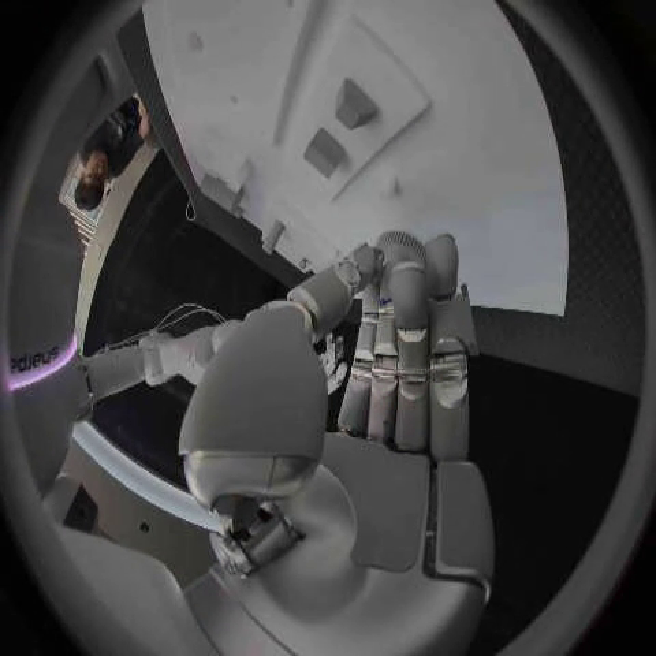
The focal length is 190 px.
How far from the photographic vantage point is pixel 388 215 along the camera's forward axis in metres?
0.14

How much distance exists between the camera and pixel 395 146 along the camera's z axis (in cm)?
8.7

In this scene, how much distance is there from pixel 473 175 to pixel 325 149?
89 millimetres

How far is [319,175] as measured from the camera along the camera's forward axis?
133 mm

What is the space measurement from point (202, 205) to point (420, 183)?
0.50 m

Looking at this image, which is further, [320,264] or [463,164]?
[320,264]

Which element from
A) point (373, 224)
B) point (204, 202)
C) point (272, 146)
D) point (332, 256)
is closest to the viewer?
point (272, 146)

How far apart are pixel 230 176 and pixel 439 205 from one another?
210 mm

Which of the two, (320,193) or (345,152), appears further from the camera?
(320,193)

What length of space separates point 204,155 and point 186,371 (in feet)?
1.32

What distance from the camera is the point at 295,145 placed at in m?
0.11

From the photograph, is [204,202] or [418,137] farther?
[204,202]

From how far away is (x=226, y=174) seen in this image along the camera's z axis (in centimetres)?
16.3

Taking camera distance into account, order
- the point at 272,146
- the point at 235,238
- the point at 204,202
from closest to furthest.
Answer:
1. the point at 272,146
2. the point at 204,202
3. the point at 235,238

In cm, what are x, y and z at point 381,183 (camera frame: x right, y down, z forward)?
(3.9, -8.7, 11.9)

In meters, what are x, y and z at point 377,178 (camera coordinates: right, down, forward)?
(0.035, -0.088, 0.115)

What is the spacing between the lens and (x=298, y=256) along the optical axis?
11.82 inches

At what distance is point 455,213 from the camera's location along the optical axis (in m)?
0.10

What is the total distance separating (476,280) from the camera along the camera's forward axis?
0.13m

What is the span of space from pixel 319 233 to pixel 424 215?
5.25 inches

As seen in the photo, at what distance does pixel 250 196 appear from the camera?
22.3 cm

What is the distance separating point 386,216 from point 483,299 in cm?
11.6

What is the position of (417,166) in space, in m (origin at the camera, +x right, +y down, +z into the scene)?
(0.054, -0.081, 0.090)
